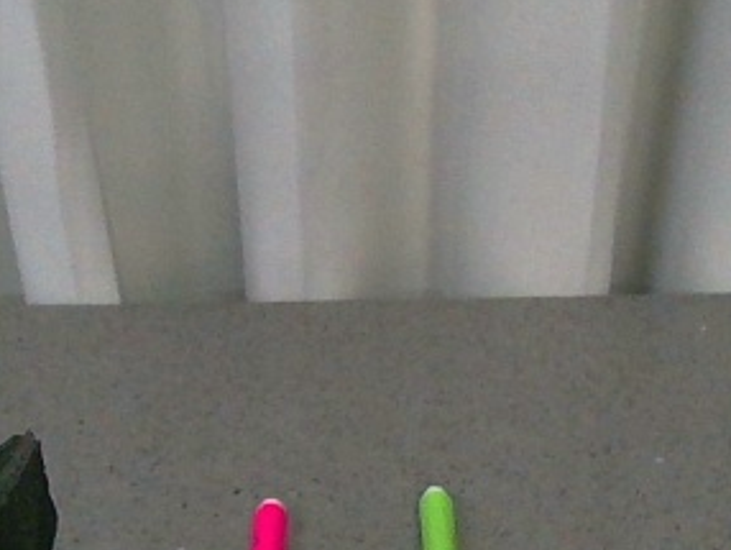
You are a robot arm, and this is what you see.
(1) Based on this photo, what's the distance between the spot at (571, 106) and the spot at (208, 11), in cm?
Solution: They're about 22.1cm apart.
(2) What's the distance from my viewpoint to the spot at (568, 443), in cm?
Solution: About 54.0cm from the camera.
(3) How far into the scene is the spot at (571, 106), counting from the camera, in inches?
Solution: Roughly 23.6in from the viewpoint.
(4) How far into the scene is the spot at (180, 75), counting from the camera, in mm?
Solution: Around 621mm.
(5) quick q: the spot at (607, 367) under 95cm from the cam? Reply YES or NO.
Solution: YES
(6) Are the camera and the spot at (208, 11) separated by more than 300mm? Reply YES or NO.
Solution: YES
